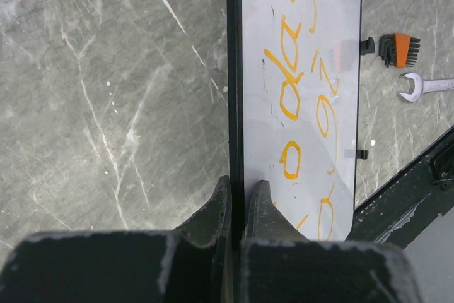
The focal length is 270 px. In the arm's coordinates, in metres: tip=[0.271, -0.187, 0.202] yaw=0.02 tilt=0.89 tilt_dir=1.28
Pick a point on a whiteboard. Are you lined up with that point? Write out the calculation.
Whiteboard: at (301, 34)
Going straight down, the gripper lands at: (196, 159)
Error right in the image ≈ 0.044 m
Error up in the image ≈ 0.096 m
Image right, in the arm's axes = (cos(yaw), sin(yaw)) = (cos(0.02), sin(0.02)) = (1.000, 0.020)
Image up, in the arm's axes = (-sin(yaw), cos(yaw)) = (-0.020, 1.000)
Move = error right · image right + error up · image up = 0.044 · (1.000, 0.020) + 0.096 · (-0.020, 1.000) = (0.042, 0.097) m
Goal = tip + move = (0.271, -0.187) + (0.042, 0.097) = (0.313, -0.090) m
Distance to move = √(0.042² + 0.097²) = 0.106 m
Lined up (within 0.02 m)? 0.106 ≥ 0.02, so no
